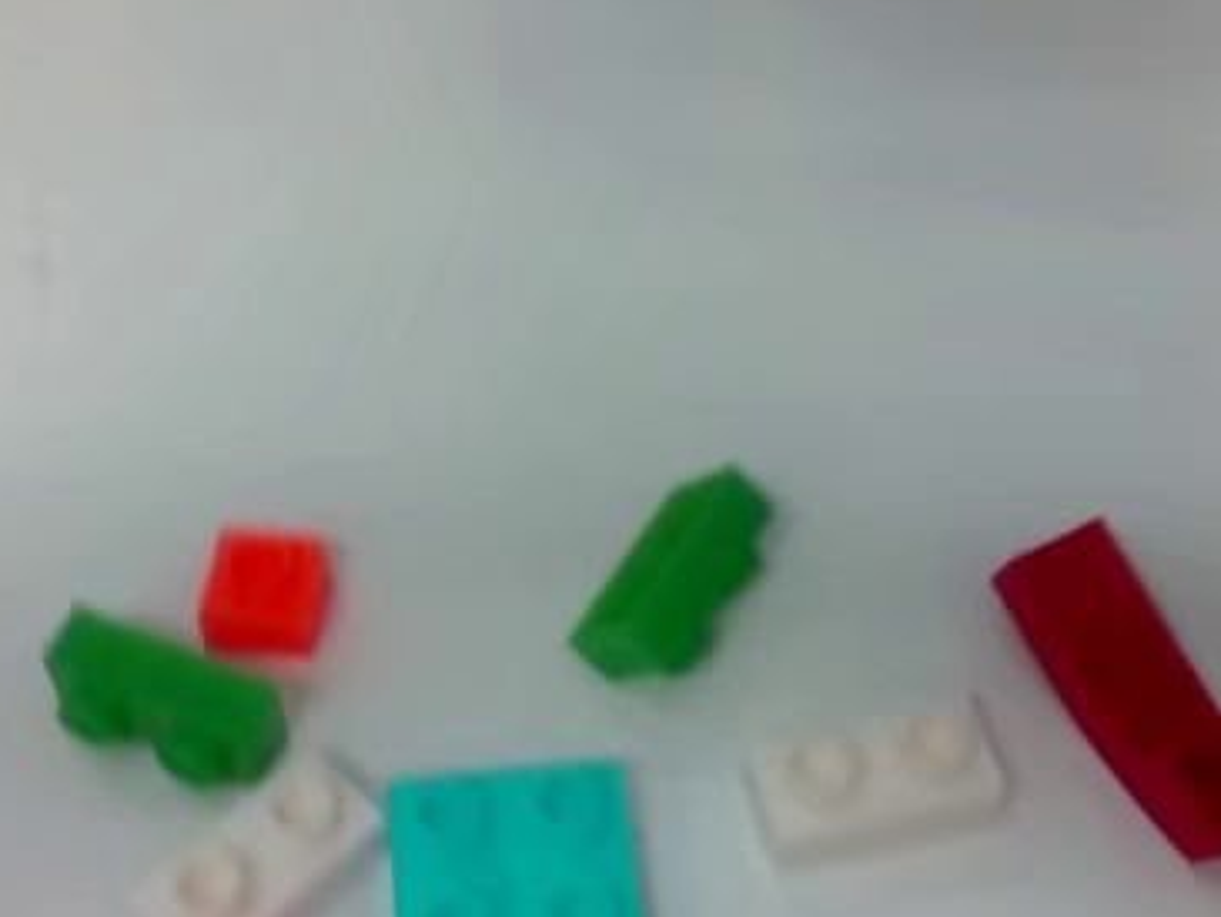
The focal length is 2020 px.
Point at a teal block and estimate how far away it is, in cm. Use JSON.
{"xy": [516, 858], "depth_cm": 26.2}
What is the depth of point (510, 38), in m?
0.36
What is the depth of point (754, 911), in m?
0.27
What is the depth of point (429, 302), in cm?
32.6
